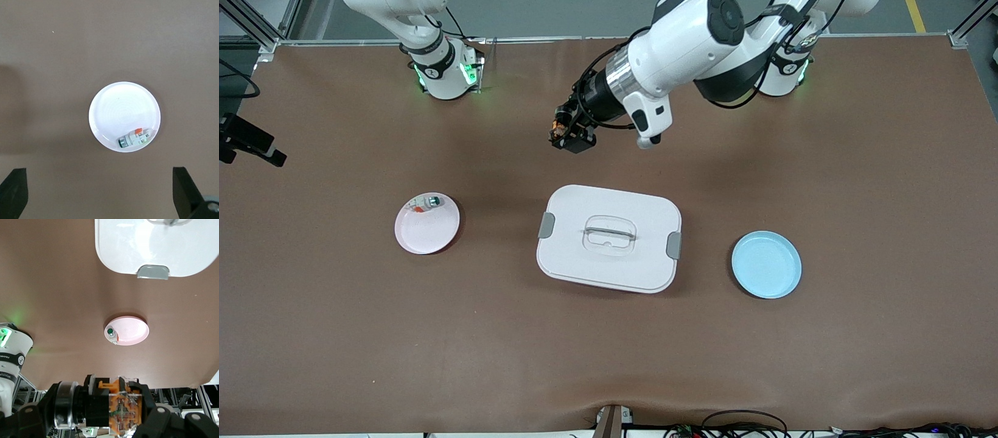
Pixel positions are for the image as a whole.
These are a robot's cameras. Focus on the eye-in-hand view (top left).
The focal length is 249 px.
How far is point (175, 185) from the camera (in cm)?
14.7
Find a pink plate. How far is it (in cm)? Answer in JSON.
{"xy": [123, 110], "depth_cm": 64.6}
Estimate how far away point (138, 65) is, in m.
0.638
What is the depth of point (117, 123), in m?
0.650
